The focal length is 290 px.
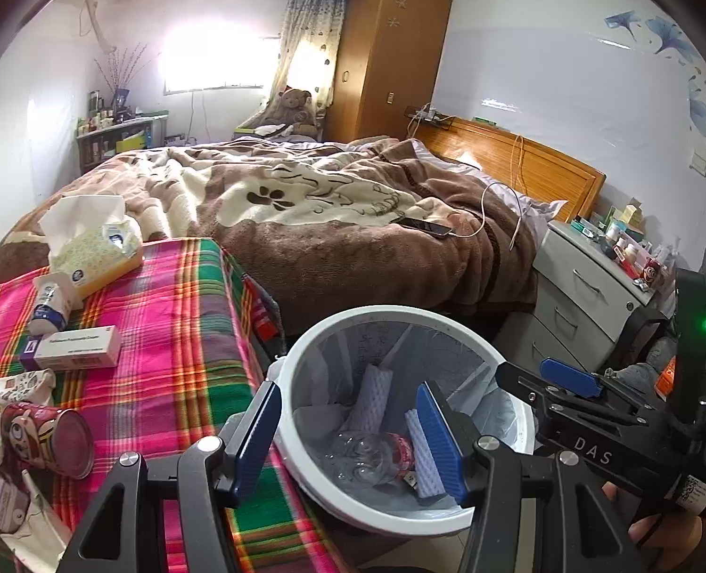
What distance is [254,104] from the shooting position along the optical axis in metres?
2.088

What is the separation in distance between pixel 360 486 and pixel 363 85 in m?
2.097

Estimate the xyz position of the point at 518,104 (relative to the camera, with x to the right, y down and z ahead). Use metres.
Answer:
(0.895, -1.020, 1.163)

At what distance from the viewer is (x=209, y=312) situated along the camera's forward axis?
271mm

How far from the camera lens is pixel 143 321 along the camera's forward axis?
0.781 ft

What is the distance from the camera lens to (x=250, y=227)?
566 mm

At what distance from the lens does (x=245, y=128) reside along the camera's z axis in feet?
6.607

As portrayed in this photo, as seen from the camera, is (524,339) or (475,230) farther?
(524,339)

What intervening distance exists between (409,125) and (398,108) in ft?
0.665

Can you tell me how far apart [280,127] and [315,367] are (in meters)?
2.307

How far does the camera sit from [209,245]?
0.384 m

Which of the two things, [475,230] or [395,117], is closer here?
[475,230]

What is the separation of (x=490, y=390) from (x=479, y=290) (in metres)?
0.536

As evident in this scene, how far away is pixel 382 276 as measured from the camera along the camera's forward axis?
0.597m

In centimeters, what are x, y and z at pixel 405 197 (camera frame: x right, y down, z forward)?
(16.7, -28.7, 89.1)

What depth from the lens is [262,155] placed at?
120.8 centimetres

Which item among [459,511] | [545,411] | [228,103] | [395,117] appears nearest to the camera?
[545,411]
